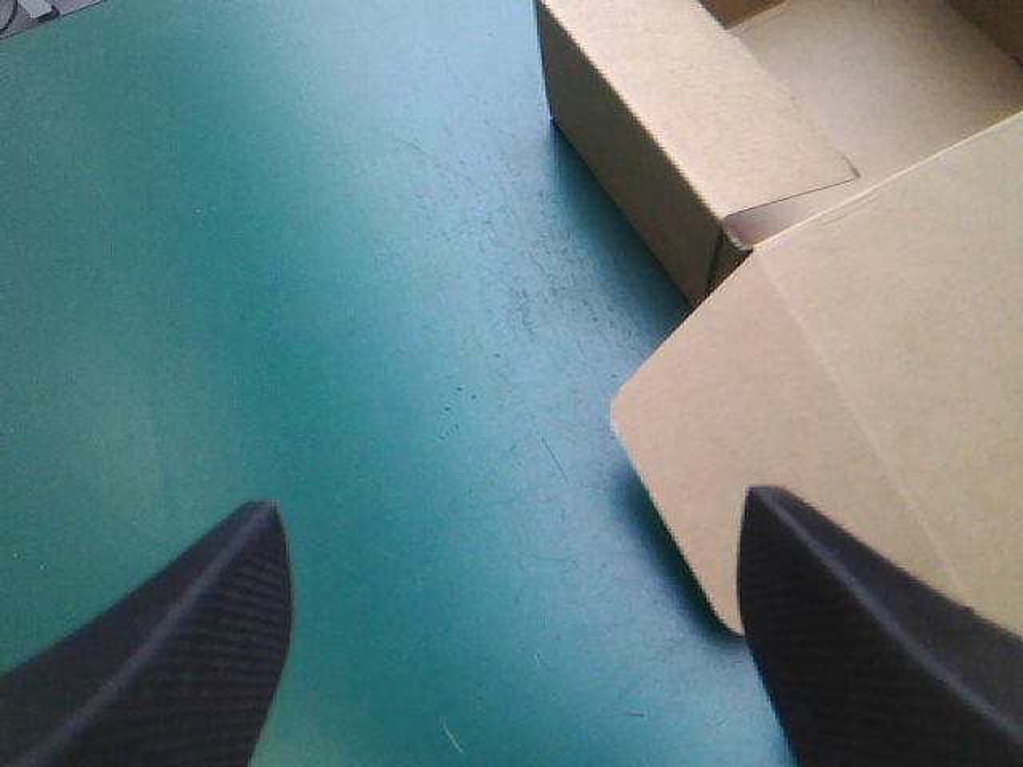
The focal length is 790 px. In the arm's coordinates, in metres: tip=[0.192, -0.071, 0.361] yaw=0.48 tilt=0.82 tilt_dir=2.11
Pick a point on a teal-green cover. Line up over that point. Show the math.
Teal-green cover: pixel (322, 320)
Where the gripper would land: (553, 672)
Offset right in the image ≈ -0.132 m
Offset up in the image ≈ 0.202 m
Image right, in the arm's axes = (cos(yaw), sin(yaw)) = (cos(0.48), sin(0.48)) = (0.887, 0.462)
Image up, in the arm's axes = (-sin(yaw), cos(yaw)) = (-0.462, 0.887)
Move = offset right · image right + offset up · image up = -0.132 · (0.887, 0.462) + 0.202 · (-0.462, 0.887) = (-0.210, 0.118) m
Goal = tip + move = (0.192, -0.071) + (-0.210, 0.118) = (-0.018, 0.047) m
Length of the move = √((-0.210)² + 0.118²) = 0.241 m
Already lined up (within 0.02 m)? 0.241 ≥ 0.02, so no
